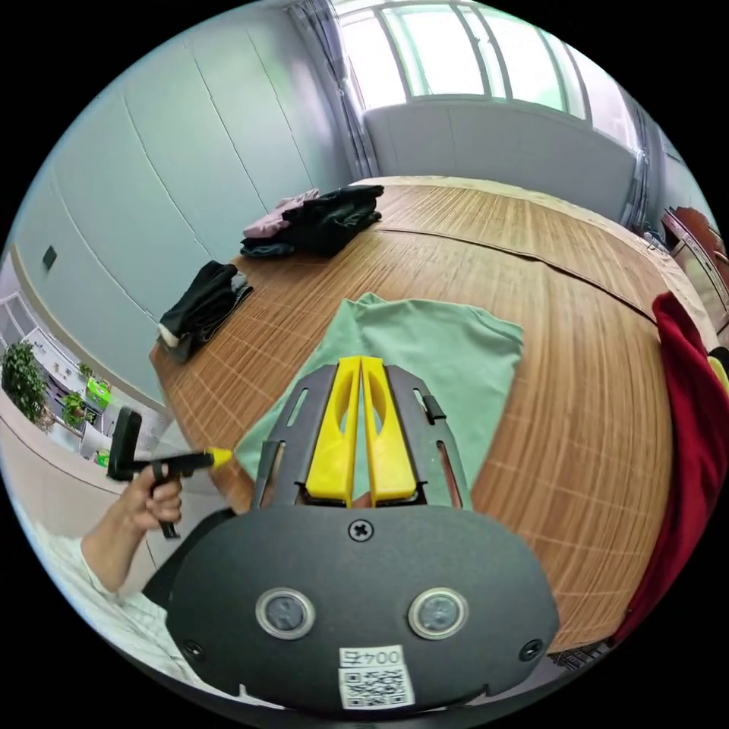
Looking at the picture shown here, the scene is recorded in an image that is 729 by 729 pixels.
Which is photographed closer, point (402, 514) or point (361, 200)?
point (402, 514)

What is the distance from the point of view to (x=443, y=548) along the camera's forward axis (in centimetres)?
3.9

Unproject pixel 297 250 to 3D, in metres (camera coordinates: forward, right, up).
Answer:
(0.740, -0.279, 0.475)

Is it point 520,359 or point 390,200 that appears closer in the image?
point 520,359

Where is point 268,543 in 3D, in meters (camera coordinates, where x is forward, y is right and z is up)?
(0.039, -0.025, -0.044)

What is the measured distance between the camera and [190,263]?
3.764ft

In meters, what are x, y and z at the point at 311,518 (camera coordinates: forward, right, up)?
(0.046, -0.015, -0.039)

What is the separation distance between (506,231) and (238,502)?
105.7 cm

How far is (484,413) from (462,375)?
7.0 centimetres

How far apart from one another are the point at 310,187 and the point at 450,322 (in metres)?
2.359

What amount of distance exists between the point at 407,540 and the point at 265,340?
53.7 cm

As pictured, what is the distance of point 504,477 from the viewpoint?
241 millimetres

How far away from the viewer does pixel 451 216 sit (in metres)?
0.663

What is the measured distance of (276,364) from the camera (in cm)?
44.1

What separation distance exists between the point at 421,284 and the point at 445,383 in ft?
0.899

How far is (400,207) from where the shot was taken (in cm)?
79.3

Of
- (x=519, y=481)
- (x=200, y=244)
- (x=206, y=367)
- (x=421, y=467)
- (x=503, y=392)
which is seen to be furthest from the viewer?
(x=200, y=244)

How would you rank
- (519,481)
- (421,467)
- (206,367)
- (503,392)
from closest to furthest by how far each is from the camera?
(421,467), (519,481), (503,392), (206,367)

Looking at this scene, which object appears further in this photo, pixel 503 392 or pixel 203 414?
pixel 203 414

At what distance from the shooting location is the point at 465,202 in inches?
29.29

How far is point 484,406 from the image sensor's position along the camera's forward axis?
28.7 cm

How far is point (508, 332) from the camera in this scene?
12.37 inches

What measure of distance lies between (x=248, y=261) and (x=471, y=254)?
0.939 meters
